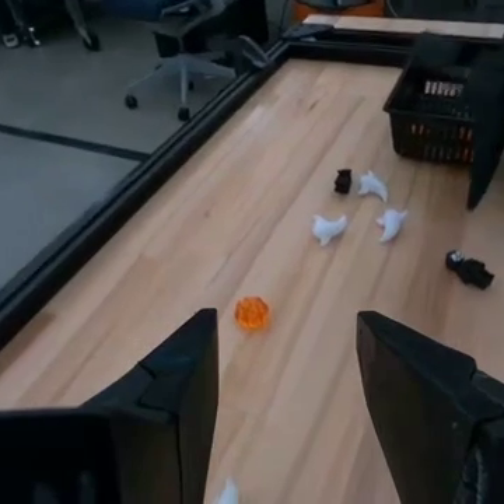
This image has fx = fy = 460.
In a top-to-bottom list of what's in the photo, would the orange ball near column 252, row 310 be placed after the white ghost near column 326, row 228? Yes
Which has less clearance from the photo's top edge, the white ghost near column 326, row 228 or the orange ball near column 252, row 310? The white ghost
